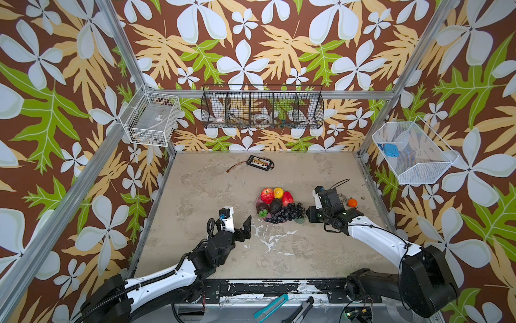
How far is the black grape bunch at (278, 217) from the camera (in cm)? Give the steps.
Opposite edges: (267, 217), (288, 217)
Actual span ~ 10.0 cm
Apparent span = 288 - 267 = 21 px
Focal length ~ 200 px
Depth = focal length * actual span / apparent span = 200 * 10.0 / 21 = 95.2 cm
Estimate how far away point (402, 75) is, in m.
0.882
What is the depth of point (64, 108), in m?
0.549
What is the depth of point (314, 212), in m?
0.791
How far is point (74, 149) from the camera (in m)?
0.585
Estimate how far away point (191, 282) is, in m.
0.584
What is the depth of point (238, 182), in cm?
109.0
